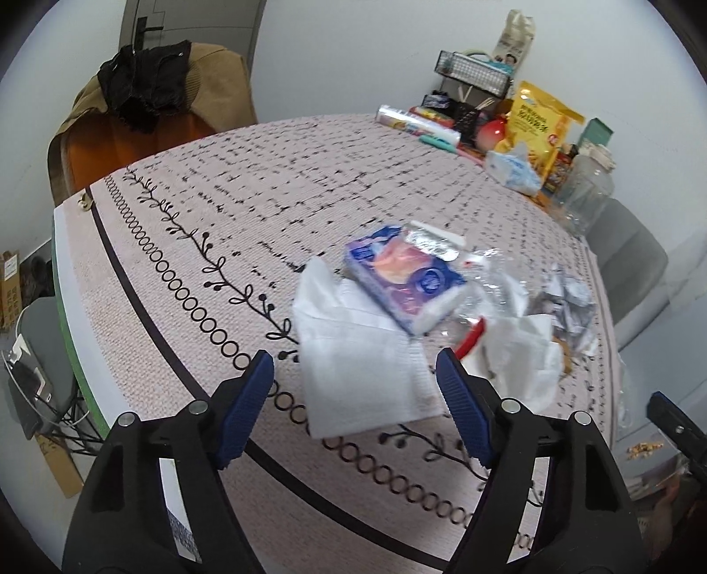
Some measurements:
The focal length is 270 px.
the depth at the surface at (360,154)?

0.384 meters

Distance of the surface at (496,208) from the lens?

0.390 meters

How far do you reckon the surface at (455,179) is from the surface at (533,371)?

0.383 meters

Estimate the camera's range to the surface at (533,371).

0.120 meters

